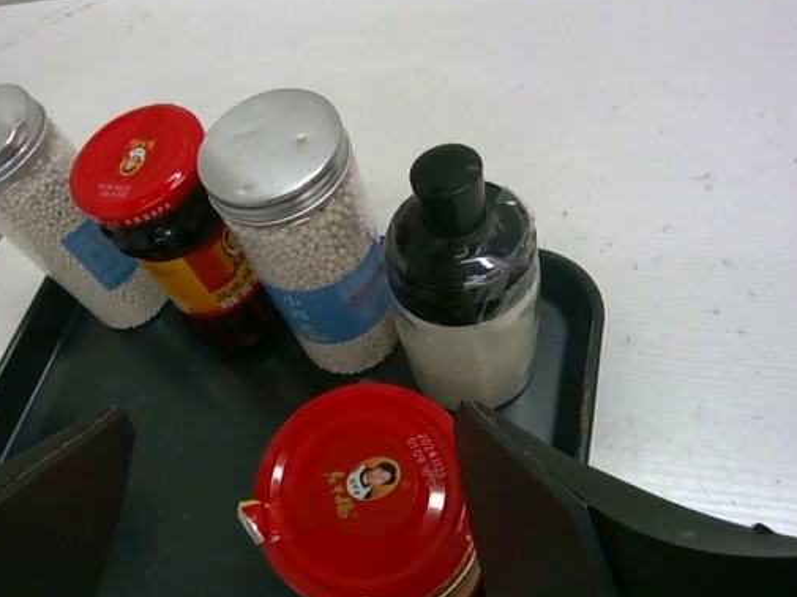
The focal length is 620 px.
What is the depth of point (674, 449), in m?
0.283
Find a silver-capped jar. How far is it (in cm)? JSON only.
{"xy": [275, 160], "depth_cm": 22.7}
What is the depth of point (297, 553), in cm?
17.0
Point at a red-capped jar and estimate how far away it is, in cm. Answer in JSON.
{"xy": [357, 514], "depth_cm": 17.1}
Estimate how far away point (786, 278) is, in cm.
30.5
